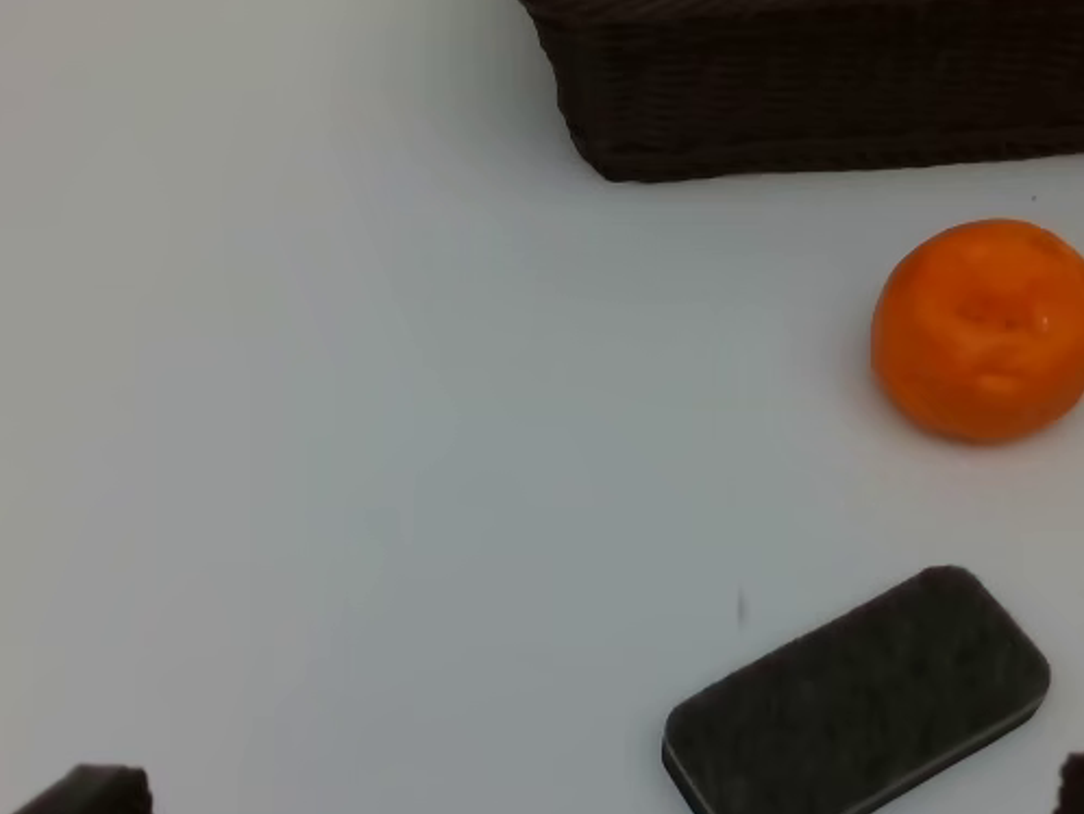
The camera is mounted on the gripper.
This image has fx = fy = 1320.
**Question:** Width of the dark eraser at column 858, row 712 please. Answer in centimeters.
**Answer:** ~5.2 cm

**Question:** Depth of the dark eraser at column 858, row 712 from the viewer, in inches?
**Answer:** ~14.9 in

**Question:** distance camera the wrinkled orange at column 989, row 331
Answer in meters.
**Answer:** ~0.420 m

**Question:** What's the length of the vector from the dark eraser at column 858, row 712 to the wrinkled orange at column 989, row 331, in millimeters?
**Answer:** ~131 mm

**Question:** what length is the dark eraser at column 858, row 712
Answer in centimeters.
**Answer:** ~11.4 cm

